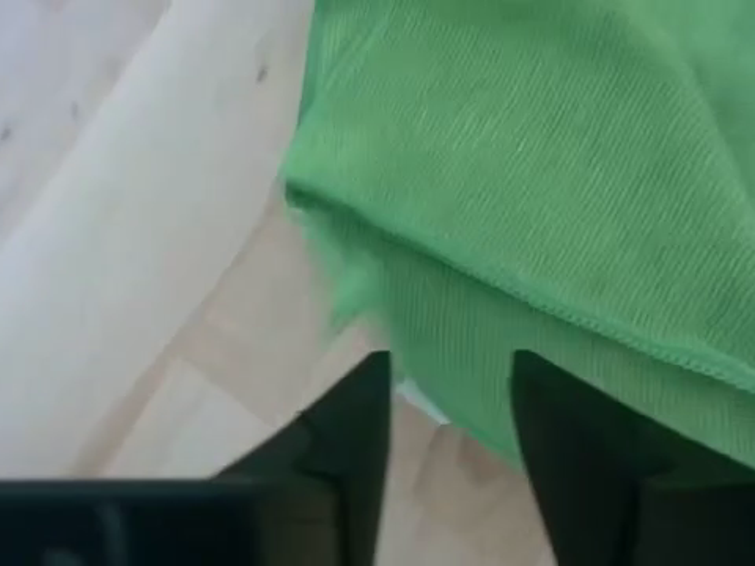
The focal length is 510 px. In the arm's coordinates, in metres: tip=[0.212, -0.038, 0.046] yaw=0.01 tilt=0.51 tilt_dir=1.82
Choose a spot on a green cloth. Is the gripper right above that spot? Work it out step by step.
Green cloth: at (596, 173)
Going straight down, the gripper lands at: (462, 372)
Offset right in the picture: about 0.046 m
Offset up in the picture: about 0.065 m
Picture right, in the arm's axes = (cos(yaw), sin(yaw)) = (cos(0.01), sin(0.01)) = (1.000, 0.010)
Picture up, in the arm's axes = (-sin(yaw), cos(yaw)) = (-0.010, 1.000)
Move = offset right * picture right + offset up * picture up = 0.046 * (1.000, 0.010) + 0.065 * (-0.010, 1.000) = (0.045, 0.065) m
Target = tip + move = (0.212, -0.038) + (0.045, 0.065) = (0.257, 0.027) m
Distance to move = sqrt(0.045^2 + 0.065^2) = 0.079 m
Lined up (within 0.02 m)? 0.079 >= 0.02, so no
